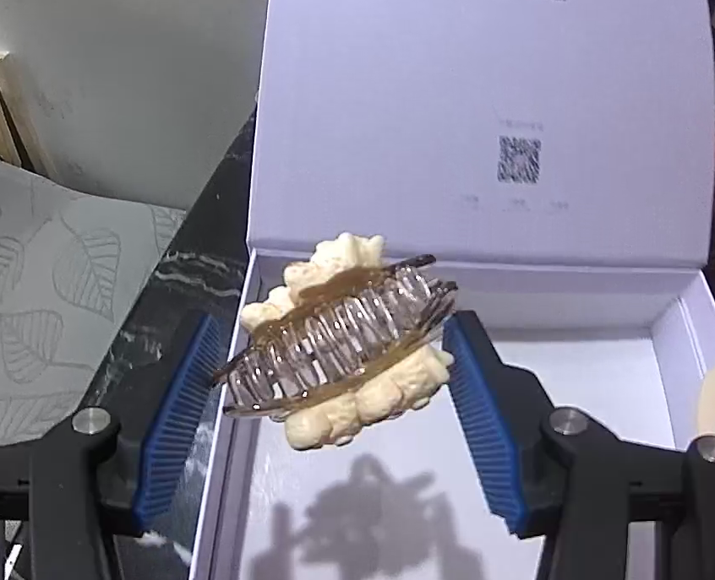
<question>Say the depth of the open white box located at x=678, y=365.</question>
<answer>It's 23.8 centimetres away.</answer>
<question>What distance separates the spot at x=328, y=318 from the open white box located at x=678, y=365?</question>
<answer>About 21.9 centimetres, straight-line.</answer>
<question>Is the spot at x=8, y=356 set back farther from the camera than the spot at x=328, y=318? Return a boolean.</question>
<answer>True</answer>
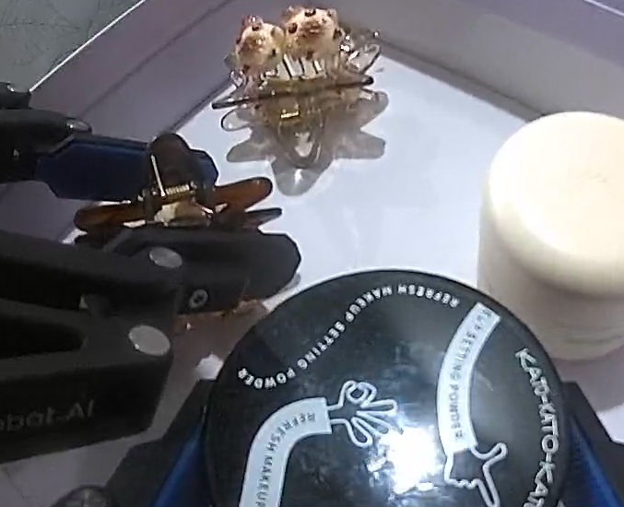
<question>Say the depth of the cream jar located at x=584, y=237.</question>
<answer>It's 11.1 centimetres away.</answer>
<question>What distance separates the black-lidded powder jar located at x=390, y=431 from the cream jar located at x=584, y=237?</question>
<answer>About 5.8 centimetres, straight-line.</answer>
<question>Is the spot at x=541, y=381 set back farther from the camera than the spot at x=345, y=262? Return a boolean.</question>
<answer>False</answer>
